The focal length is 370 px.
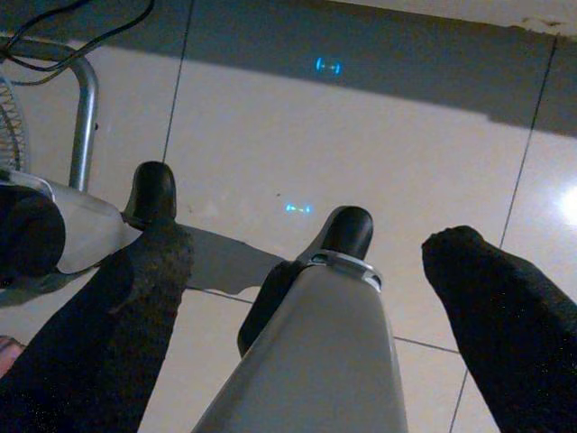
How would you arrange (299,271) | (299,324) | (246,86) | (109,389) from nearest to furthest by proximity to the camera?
(109,389) < (299,324) < (299,271) < (246,86)

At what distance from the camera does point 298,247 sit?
60.8 cm

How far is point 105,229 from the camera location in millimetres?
424

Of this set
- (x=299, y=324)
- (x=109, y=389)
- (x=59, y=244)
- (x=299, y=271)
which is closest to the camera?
(x=109, y=389)

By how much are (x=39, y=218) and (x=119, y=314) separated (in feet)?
1.007

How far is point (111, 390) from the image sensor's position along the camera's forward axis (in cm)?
6.2

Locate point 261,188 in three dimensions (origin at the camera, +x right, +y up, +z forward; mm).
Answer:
(-43, 43, 613)

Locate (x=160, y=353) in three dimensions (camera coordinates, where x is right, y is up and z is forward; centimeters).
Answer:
(-2.8, -3.1, 8.1)

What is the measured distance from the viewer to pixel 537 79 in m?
0.550

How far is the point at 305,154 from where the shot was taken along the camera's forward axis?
601 millimetres

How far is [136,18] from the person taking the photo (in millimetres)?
608

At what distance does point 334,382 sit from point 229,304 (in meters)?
0.525

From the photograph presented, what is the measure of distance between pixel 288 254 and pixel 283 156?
16.5cm

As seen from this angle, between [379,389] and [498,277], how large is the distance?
72 mm

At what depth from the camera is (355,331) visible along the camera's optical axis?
168mm

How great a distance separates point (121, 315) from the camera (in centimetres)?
6.6

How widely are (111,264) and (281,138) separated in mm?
546

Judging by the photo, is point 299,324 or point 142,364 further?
point 299,324

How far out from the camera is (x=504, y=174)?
0.566m

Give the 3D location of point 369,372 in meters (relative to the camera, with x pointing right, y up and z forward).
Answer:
(0.031, -0.060, 0.136)

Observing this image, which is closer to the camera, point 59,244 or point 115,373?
point 115,373

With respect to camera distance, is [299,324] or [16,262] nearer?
[299,324]

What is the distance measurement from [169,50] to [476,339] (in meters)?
0.661
